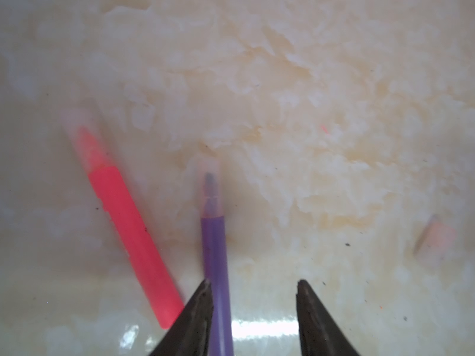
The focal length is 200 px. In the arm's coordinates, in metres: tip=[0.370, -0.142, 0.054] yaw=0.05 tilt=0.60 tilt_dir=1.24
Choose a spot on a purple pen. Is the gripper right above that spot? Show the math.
Purple pen: at (215, 247)
Where the gripper would land: (235, 262)
Gap right in the picture ≈ -0.014 m
Gap up in the picture ≈ 0.014 m
Picture right, in the arm's axes = (cos(yaw), sin(yaw)) = (cos(0.05), sin(0.05)) = (0.999, 0.050)
Picture up, in the arm's axes = (-sin(yaw), cos(yaw)) = (-0.050, 0.999)
Move = gap right × picture right + gap up × picture up = -0.014 × (0.999, 0.050) + 0.014 × (-0.050, 0.999) = (-0.015, 0.013) m
Target = tip + move = (0.370, -0.142) + (-0.015, 0.013) = (0.355, -0.129) m
Distance to move = √((-0.015)² + 0.013²) = 0.01985 m
Lined up (within 0.02 m)? 0.01985 < 0.02, so yes
